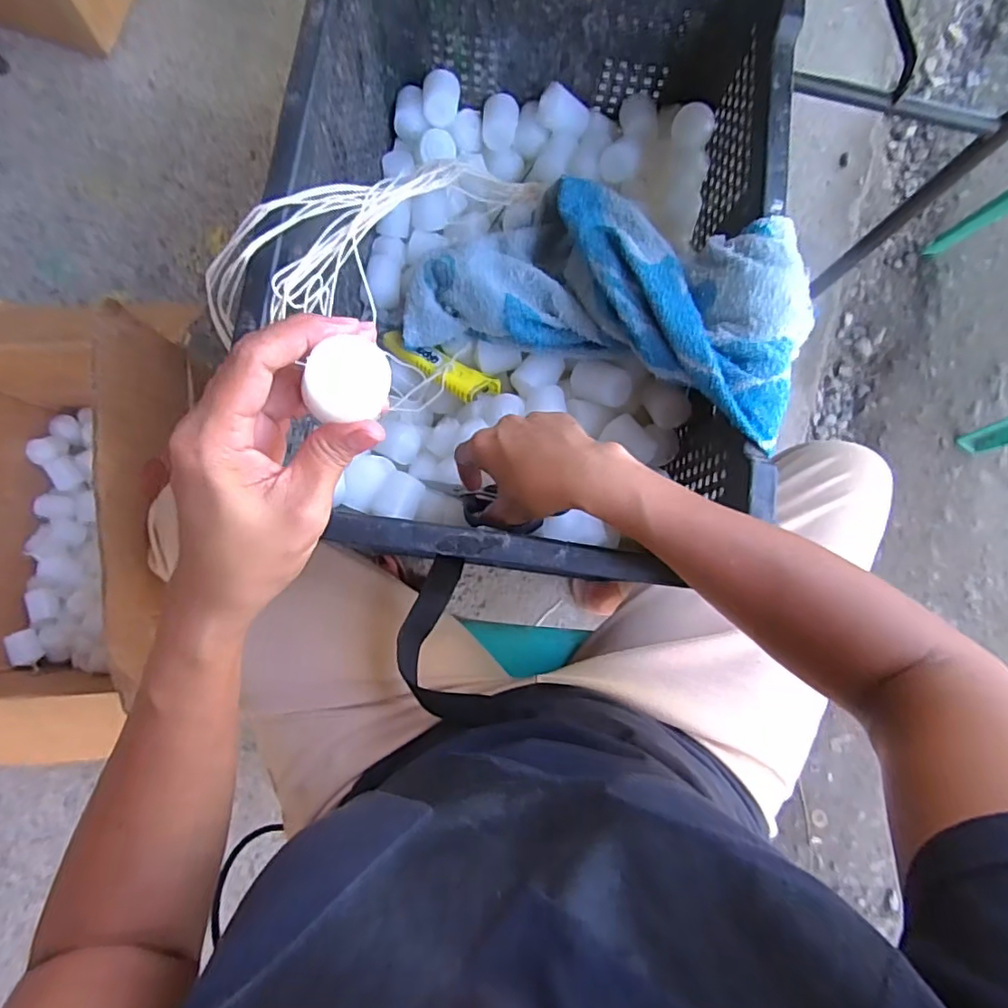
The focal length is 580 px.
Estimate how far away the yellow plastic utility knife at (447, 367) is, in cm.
56.6
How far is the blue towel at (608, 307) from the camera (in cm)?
49.0
